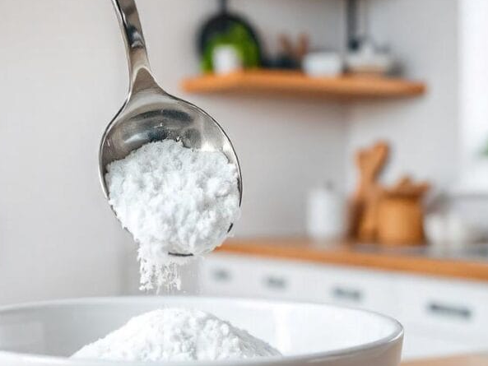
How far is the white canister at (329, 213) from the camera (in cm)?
356.2
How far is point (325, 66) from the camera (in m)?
3.492
